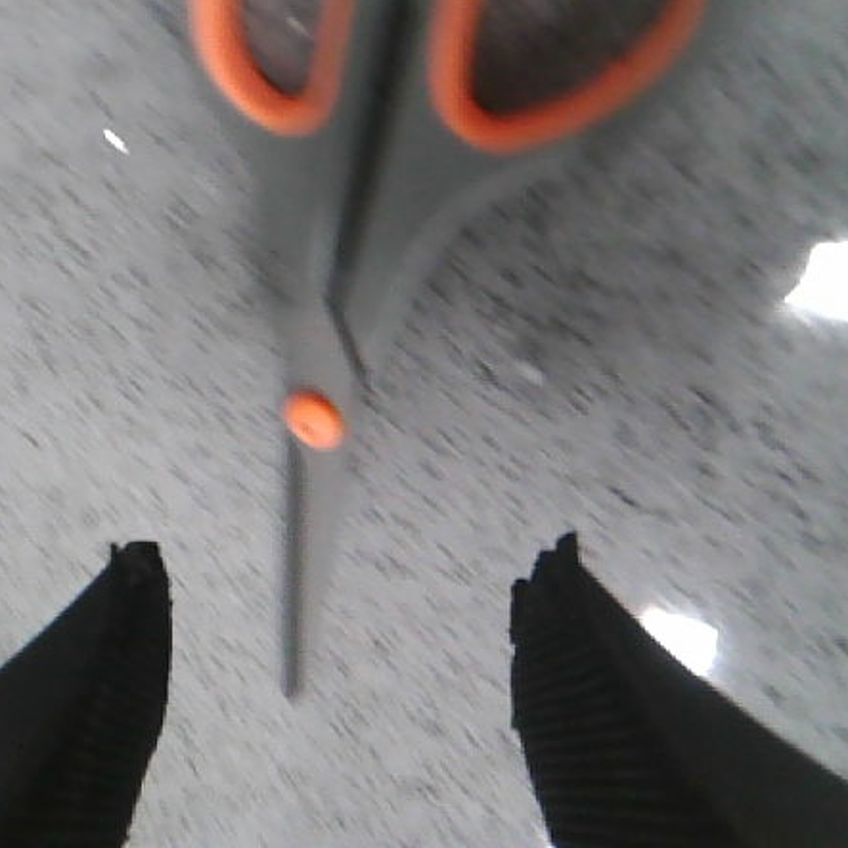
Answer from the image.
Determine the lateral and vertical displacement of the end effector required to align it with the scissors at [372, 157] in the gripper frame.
Right 6mm; up 46mm.
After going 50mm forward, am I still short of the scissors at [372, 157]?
Yes.
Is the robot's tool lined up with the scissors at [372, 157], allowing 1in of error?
No.
